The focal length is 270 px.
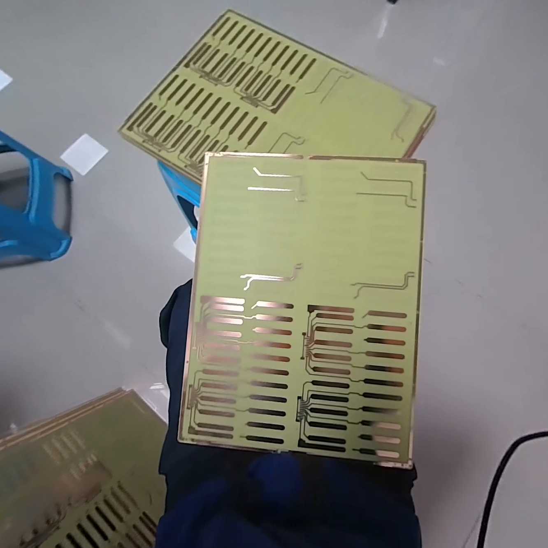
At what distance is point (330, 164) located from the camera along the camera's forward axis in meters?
0.401

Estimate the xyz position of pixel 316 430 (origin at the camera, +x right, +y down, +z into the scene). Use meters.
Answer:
(0.059, 0.221, 0.378)

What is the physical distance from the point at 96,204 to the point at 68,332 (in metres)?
0.633

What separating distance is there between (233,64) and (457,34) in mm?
1505

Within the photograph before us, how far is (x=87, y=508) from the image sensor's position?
482 mm

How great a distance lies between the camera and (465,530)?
2.358 ft

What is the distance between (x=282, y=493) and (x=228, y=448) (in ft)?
0.307

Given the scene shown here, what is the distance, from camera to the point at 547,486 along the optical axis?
0.706 meters

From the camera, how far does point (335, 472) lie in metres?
0.356

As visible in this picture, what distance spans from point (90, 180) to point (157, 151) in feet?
2.849

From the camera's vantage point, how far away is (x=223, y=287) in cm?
39.9

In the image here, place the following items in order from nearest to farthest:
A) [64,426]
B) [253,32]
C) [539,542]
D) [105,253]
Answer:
[253,32], [64,426], [539,542], [105,253]

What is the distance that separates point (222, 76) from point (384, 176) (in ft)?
1.122

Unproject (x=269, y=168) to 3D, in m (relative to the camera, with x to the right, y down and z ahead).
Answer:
(-0.007, -0.160, 0.407)

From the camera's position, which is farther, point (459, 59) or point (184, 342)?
point (459, 59)

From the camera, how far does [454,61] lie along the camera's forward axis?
1400 millimetres

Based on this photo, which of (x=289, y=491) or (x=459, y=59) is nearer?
(x=289, y=491)

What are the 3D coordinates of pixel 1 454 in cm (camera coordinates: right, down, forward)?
(-47.2, 31.3, 46.4)

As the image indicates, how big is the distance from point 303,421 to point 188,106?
21.34 inches

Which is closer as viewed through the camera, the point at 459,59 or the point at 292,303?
the point at 292,303

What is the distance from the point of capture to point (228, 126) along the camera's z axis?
1.496 ft

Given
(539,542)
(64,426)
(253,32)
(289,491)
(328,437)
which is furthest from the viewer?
(539,542)

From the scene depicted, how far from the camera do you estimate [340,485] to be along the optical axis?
0.343m
